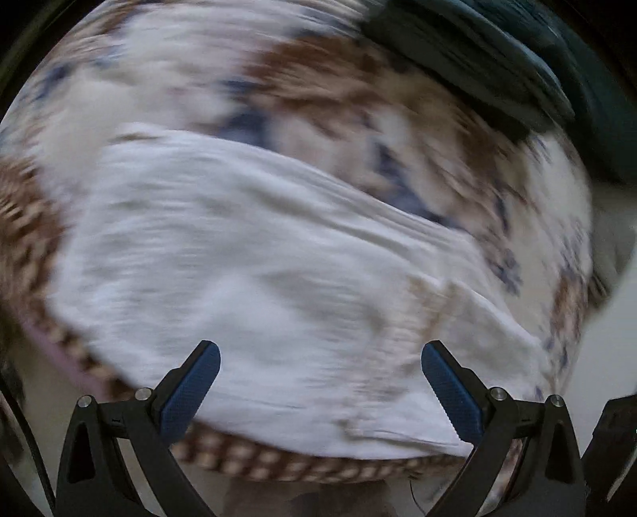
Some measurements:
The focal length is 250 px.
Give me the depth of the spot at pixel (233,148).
15.8 cm.
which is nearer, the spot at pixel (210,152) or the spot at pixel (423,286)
The spot at pixel (210,152).
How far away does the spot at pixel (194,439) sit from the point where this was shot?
13.7 cm.
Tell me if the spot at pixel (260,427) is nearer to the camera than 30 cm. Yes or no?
Yes.
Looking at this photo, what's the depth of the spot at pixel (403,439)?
17.7 cm.
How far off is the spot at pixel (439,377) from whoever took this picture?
8.7 cm.
